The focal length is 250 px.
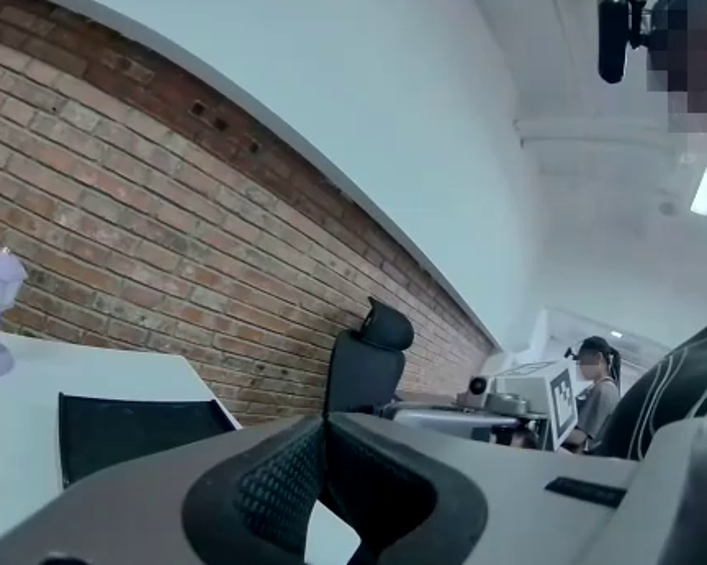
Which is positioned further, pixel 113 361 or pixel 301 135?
pixel 301 135

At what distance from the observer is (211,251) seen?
615 mm

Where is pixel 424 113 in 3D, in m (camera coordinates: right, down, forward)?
(0.291, -0.656, 0.866)

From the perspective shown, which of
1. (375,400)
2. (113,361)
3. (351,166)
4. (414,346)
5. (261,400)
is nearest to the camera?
(113,361)

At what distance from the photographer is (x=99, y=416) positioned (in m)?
0.175

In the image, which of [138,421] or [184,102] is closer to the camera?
[138,421]

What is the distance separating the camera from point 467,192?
1177 mm

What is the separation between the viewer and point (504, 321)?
2.085 m

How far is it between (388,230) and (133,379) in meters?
0.915

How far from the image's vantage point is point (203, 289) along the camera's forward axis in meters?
0.621

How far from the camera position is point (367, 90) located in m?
0.675

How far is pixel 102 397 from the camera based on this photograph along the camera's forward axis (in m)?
0.256

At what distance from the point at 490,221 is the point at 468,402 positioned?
1.476 metres

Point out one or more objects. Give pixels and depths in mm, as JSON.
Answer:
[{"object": "box", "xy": [131, 433], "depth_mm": 193}]

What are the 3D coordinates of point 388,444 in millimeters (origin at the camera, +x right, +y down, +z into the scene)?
(13, 53, 72)

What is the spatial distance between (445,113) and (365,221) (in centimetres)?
61.4

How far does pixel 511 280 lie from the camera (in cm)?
189.9

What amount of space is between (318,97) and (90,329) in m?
0.874
